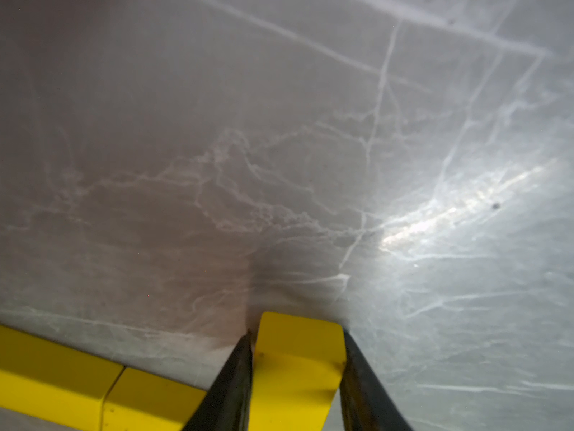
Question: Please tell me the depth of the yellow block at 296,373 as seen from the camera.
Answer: 8.4 cm

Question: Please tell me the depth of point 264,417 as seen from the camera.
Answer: 9.7 cm

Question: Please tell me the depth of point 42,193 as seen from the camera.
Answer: 7.7 cm

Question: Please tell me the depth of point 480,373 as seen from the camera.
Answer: 9.5 cm

